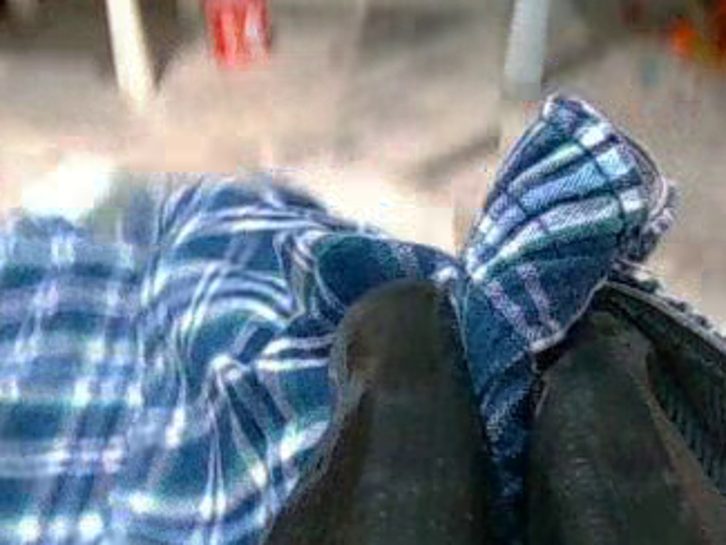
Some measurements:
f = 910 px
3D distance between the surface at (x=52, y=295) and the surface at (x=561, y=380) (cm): 19.8
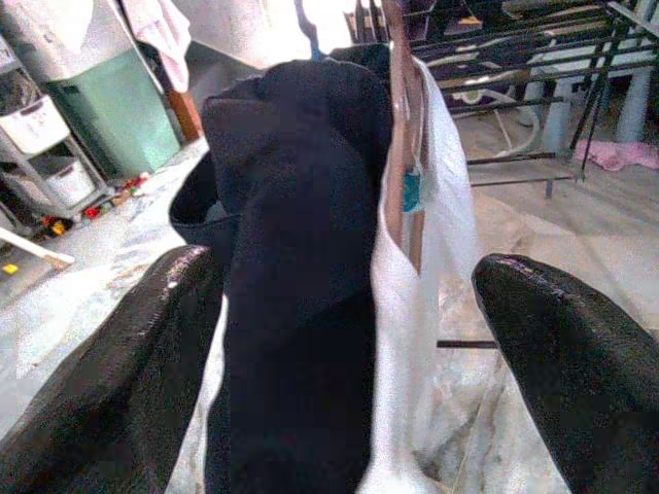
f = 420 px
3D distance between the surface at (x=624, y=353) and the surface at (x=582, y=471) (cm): 2.3
